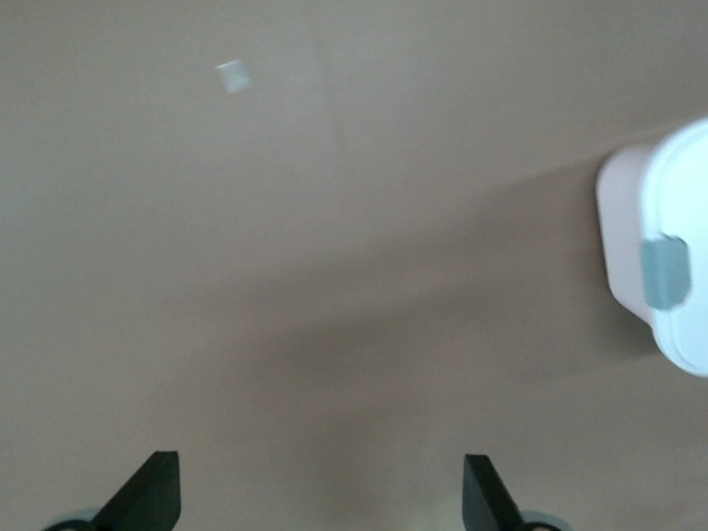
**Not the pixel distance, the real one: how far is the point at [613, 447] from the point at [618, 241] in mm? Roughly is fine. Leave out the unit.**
306

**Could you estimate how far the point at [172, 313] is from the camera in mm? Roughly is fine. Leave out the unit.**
575

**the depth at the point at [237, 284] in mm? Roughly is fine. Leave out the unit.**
570

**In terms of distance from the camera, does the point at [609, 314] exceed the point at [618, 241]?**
yes

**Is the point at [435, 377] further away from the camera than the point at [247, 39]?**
yes

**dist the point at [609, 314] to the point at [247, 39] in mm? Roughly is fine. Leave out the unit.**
529

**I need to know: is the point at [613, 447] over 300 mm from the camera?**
yes

